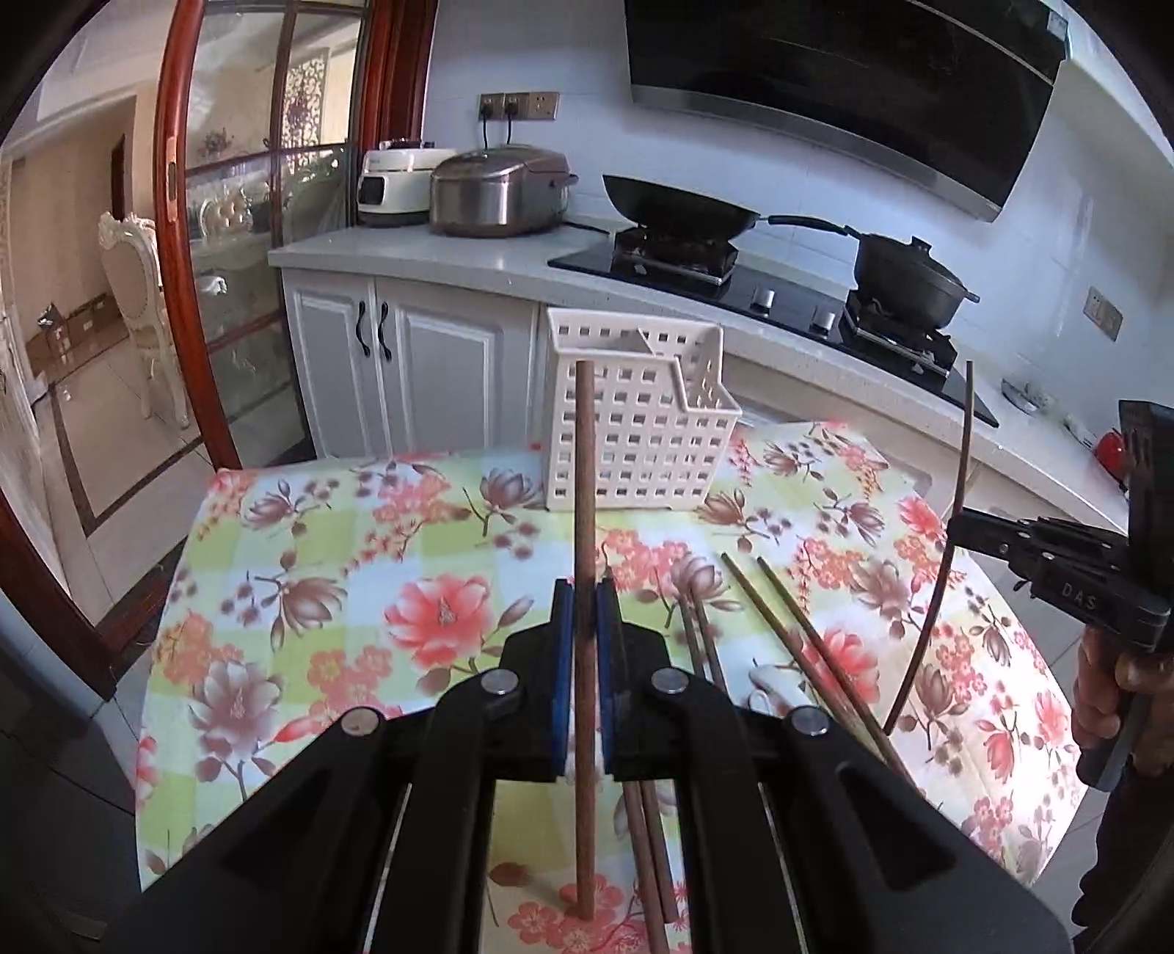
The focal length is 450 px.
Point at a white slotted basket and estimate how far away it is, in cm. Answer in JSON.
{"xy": [666, 415], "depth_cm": 32.1}
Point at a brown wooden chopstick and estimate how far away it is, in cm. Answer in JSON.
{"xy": [866, 717], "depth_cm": 24.5}
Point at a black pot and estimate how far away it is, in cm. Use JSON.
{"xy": [894, 273], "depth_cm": 57.4}
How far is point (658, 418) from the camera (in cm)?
32.5
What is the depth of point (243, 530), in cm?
30.6
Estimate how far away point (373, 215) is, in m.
0.94
